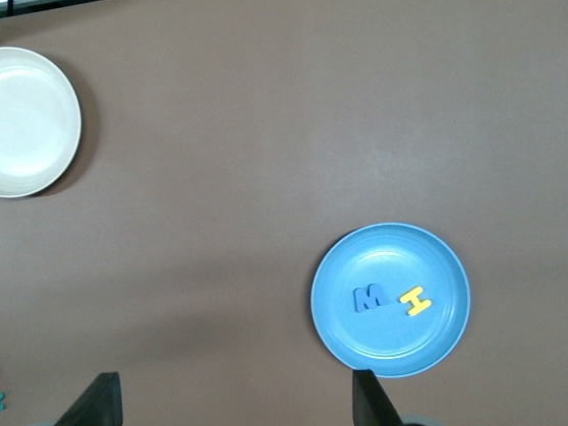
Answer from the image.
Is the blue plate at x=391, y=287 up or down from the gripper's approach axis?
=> down
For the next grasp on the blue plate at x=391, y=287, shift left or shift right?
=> right
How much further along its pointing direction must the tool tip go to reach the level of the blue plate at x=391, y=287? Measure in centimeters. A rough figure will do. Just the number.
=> 34
